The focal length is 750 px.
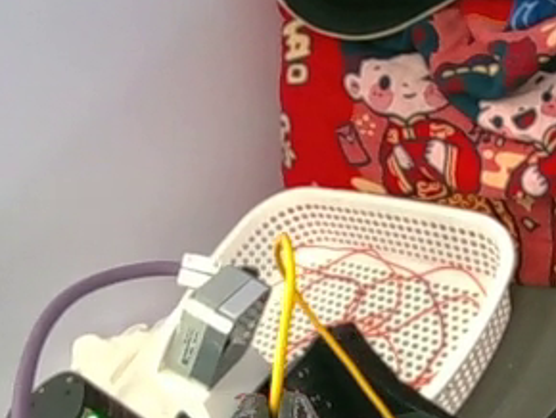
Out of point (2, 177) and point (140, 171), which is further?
point (140, 171)

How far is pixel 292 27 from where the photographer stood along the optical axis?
0.893 meters

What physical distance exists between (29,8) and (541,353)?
1.953 ft

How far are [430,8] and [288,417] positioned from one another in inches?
26.82

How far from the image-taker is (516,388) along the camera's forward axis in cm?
66.0

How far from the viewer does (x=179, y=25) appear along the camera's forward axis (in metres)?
0.878

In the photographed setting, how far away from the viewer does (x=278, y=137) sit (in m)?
1.002

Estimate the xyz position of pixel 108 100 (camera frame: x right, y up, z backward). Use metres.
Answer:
(-0.185, 0.116, -0.845)

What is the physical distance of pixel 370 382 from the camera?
1.192 ft

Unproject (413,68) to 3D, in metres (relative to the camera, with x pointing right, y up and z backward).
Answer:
(0.135, 0.138, -0.767)

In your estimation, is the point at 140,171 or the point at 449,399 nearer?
the point at 449,399

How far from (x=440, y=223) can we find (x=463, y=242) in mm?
30

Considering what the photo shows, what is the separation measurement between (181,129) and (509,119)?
0.396m

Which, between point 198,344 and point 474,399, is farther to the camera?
point 474,399

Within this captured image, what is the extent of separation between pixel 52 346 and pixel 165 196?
0.221m

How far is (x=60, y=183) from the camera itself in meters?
0.832

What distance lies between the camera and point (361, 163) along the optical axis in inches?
32.49

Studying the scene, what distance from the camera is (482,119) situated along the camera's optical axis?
2.289ft

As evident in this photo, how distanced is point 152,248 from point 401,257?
30.4 cm

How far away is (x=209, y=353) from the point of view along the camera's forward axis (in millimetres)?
312

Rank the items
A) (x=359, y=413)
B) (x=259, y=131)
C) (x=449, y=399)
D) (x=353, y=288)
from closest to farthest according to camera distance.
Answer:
(x=359, y=413)
(x=449, y=399)
(x=353, y=288)
(x=259, y=131)

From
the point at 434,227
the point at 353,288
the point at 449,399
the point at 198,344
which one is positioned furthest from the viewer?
the point at 353,288

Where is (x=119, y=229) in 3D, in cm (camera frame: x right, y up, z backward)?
(-18.5, -2.5, -89.0)
